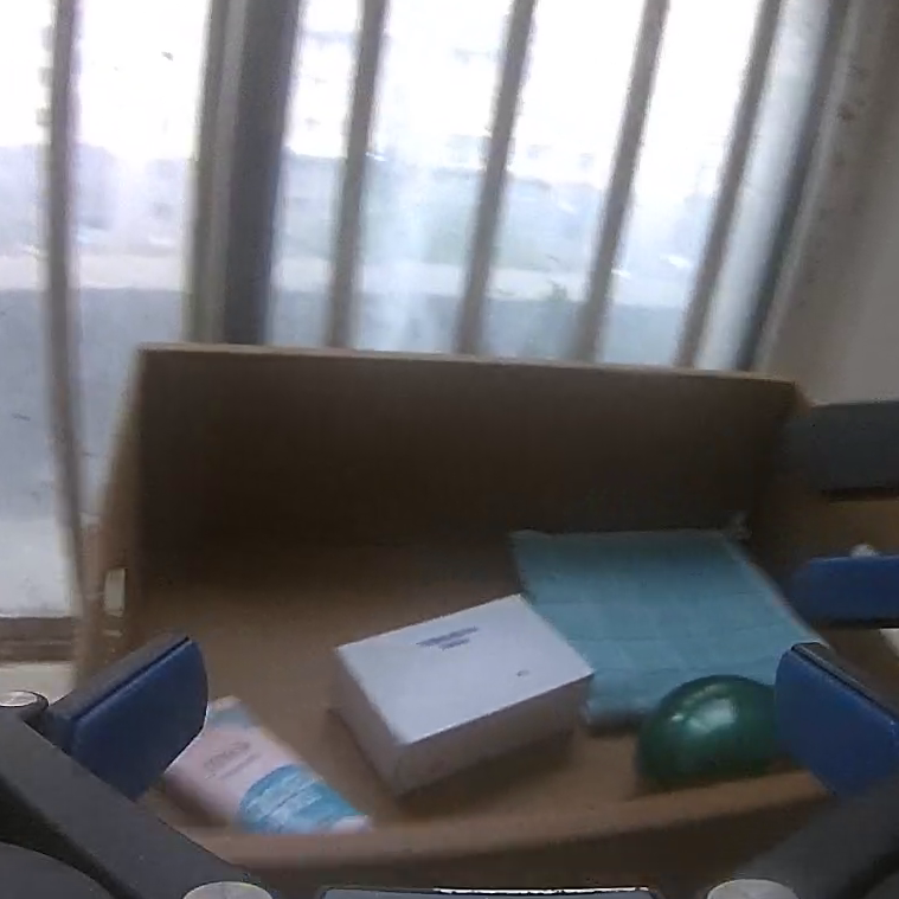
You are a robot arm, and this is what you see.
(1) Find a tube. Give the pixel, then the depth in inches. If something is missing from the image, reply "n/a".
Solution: (261,779), 12 inches
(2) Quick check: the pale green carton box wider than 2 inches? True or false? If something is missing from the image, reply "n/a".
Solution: n/a
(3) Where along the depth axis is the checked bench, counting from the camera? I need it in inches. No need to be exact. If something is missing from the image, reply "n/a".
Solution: n/a
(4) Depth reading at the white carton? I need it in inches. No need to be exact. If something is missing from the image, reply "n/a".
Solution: Roughly 13 inches.
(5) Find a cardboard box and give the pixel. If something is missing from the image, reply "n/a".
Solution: (442,430)
